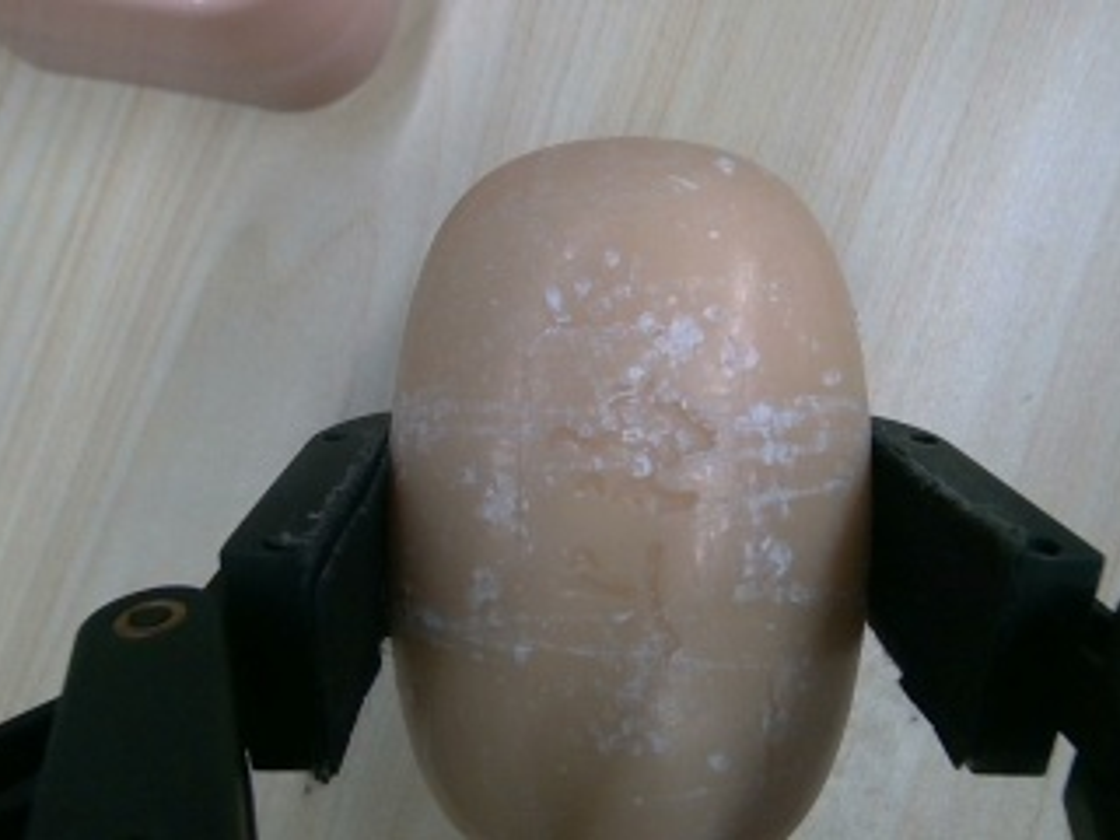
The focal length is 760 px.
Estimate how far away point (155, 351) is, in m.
0.149
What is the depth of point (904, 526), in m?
0.082
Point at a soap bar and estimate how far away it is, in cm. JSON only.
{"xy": [631, 397], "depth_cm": 7.4}
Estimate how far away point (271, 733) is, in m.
0.070
